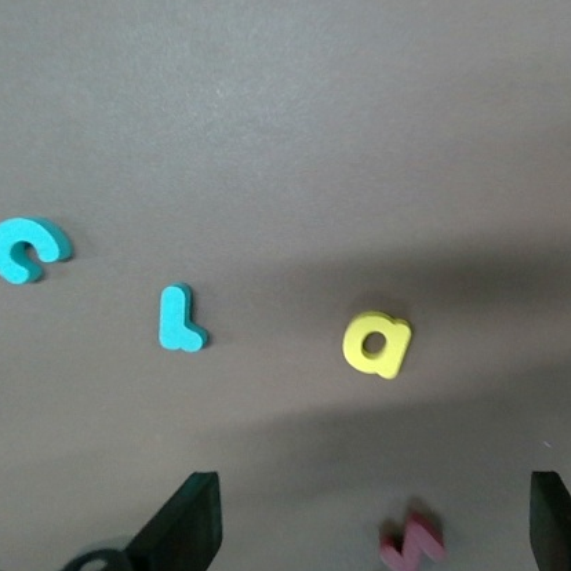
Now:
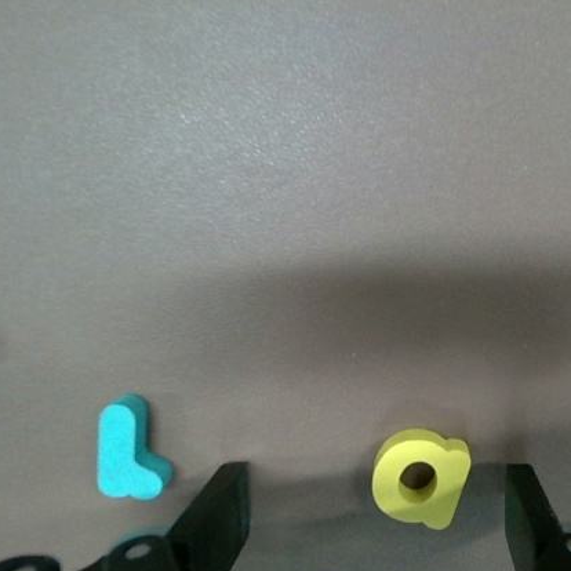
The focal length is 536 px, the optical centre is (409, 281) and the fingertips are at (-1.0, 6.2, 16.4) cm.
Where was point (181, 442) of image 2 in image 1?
[214, 316]
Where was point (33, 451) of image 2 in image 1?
[115, 318]
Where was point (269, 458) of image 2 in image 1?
[273, 330]
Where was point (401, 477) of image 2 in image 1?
[363, 341]
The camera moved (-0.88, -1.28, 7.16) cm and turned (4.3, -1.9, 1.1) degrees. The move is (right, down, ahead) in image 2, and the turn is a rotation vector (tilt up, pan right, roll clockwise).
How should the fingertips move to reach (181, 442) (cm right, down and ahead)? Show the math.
Same point in image 1: (214, 316)
Lens distortion: small
Corrected for the turn = (214, 316) rotated by (-4.3, 1.9, -1.1) degrees = (234, 360)
Shift in y = 360 - 442 = -82 px
Pixels from centre = 360 - 281 = 79 px
Depth = (focal length × move down - pixels from centre × move ahead) / shift = (536 × (-1.28) - 79 × 7.16) / (-82) = (-686.08 - 565.64) / (-82) = -1251.72 / (-82) = 15.3 cm
Right of the camera = (x - centre x) × depth / focal length = (181 - 409) × 15.3 / 536 = -6.5 cm
Down from the camera = (y - centre y) × depth / focal length = (442 - 281) × 15.3 / 536 = 4.6 cm
From the fingertips = (right, down, depth) - fingertips = (-6.5, 4.6, 15.3) - (-1.0, 6.2, 16.4) = (-5.5, -1.6, -1.1) cm
Between the fingers? no
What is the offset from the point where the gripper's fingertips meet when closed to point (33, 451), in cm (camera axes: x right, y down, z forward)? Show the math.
Same point in image 1: (115, 318)
Lens distortion: small
Corrected for the turn = (115, 318) rotated by (-4.3, 1.9, -1.1) degrees = (137, 363)
Shift in x = 137 - 33 = 104 px
Pixels from centre = 137 - 409 = -272 px
Depth = (focal length × move right - pixels from centre × move ahead) / shift = (536 × (-0.88) - (-272) × 7.16) / 104 = (-471.68 - (-1947.52)) / 104 = 1475.84 / 104 = 14.2 cm
Right of the camera ≈ -10.1 cm
Down from the camera ≈ 4.6 cm
From the fingertips = (right, down, depth) - fingertips = (-10.1, 4.6, 14.2) - (-1.0, 6.2, 16.4) = (-9.1, -1.6, -2.2) cm
Between the fingers? no
